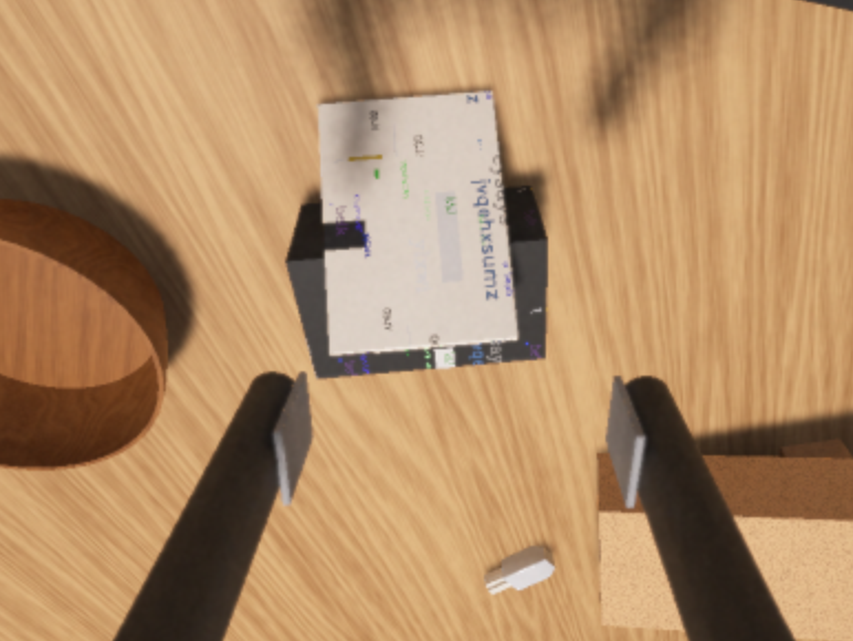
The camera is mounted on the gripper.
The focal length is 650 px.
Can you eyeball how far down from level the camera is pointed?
51 degrees.
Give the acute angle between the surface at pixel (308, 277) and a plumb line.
90 degrees.
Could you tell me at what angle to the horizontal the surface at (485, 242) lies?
47 degrees.
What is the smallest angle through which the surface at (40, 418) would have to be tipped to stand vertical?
17 degrees.
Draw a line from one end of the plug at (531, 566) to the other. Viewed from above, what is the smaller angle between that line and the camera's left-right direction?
38 degrees.
